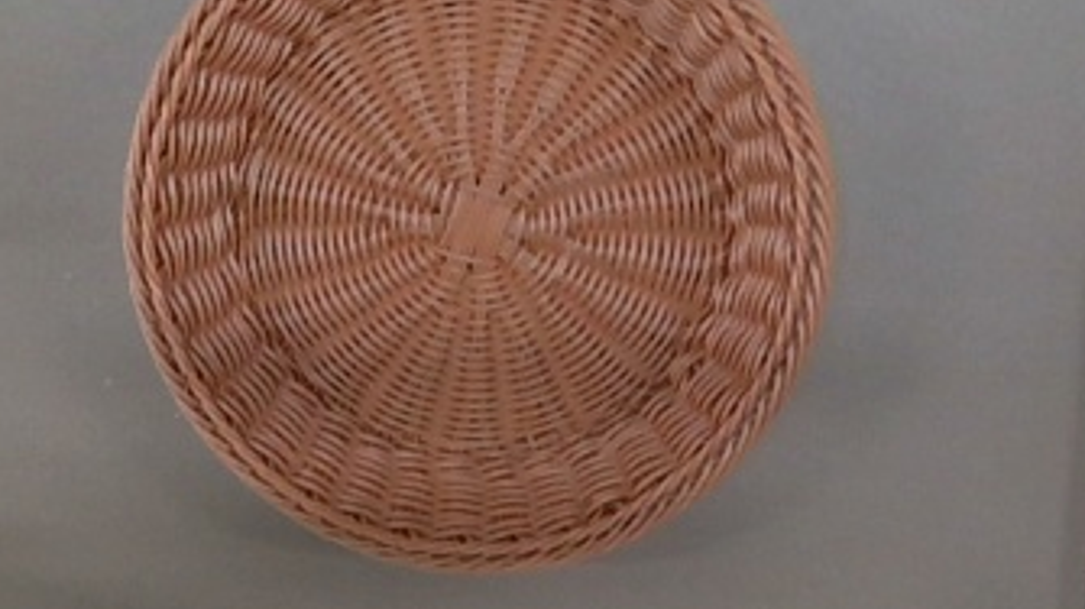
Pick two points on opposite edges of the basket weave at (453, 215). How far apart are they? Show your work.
Physical span ≈ 28.8 cm
Endpoints: (127, 215), (830, 215)
Span in the image = 830 − 127 = 703 px
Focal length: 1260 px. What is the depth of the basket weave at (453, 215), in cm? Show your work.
Depth = focal length × physical span / span in the image = 1260 × 28.8 / 703 = 51.6 cm
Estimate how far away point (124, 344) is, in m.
0.593
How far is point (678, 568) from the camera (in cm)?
60.5
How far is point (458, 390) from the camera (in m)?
0.575
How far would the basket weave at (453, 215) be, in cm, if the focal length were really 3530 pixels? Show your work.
Depth = focal length × physical span / span in the image = 3530 × 28.8 / 703 = 144.6 cm
